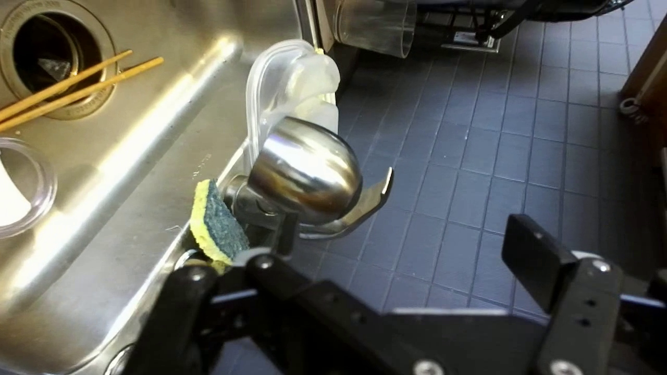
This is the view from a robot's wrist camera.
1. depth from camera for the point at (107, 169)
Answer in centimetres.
about 43.6 cm
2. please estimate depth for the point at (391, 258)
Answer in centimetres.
about 51.4 cm
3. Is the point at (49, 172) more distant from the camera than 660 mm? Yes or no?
no
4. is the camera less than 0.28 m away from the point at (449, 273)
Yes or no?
no
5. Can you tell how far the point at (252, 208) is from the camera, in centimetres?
about 41.6 cm
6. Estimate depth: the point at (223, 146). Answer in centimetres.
about 46.4 cm
